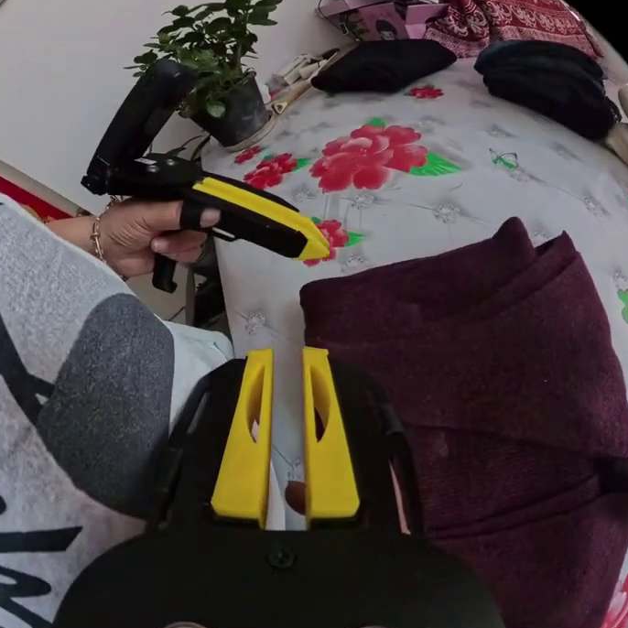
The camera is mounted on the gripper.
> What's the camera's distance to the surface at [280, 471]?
8.7 inches
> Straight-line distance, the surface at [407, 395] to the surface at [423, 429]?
1.1 inches
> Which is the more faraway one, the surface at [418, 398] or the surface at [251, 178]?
the surface at [251, 178]
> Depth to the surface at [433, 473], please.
6.1 inches
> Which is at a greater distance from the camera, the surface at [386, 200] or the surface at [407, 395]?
the surface at [386, 200]
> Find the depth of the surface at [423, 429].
6.8 inches
